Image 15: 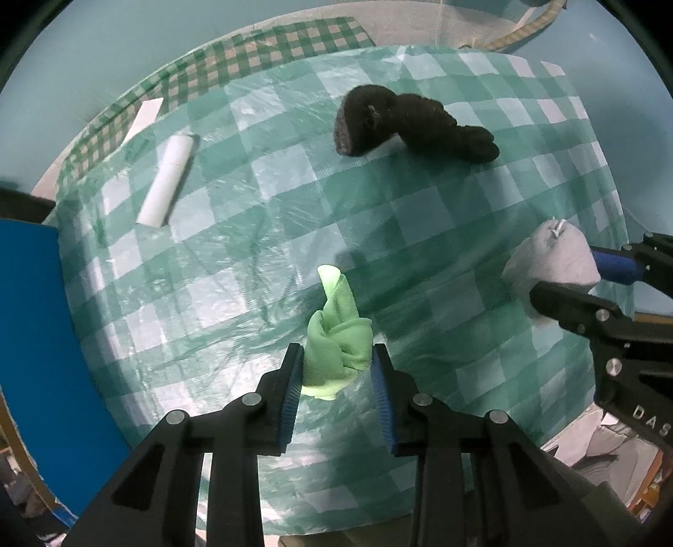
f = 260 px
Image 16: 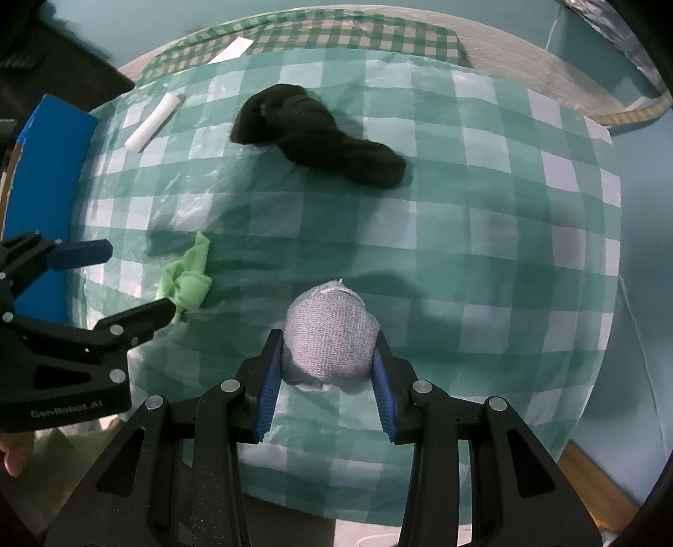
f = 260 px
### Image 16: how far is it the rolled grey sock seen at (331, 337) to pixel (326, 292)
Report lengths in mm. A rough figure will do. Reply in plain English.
About 19 mm, straight-line.

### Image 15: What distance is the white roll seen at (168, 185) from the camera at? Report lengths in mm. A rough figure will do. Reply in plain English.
It's roughly 141 mm from the lens.

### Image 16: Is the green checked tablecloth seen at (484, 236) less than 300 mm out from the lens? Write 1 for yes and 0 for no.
1

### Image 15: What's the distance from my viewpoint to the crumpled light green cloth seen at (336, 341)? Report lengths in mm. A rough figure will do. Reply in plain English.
It's about 111 mm away.

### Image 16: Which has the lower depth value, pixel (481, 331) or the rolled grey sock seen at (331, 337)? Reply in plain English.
That's the rolled grey sock seen at (331, 337).

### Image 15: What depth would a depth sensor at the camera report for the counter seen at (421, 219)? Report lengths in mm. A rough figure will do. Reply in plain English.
Close to 151 mm.

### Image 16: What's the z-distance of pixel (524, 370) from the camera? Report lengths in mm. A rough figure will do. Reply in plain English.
129 mm, roughly.

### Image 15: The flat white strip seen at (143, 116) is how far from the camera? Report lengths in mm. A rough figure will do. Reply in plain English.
Approximately 470 mm.

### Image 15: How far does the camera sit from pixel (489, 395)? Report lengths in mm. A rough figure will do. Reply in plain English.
Looks like 151 mm.

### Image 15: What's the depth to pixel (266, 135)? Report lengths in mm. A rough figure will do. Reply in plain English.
Approximately 150 mm.

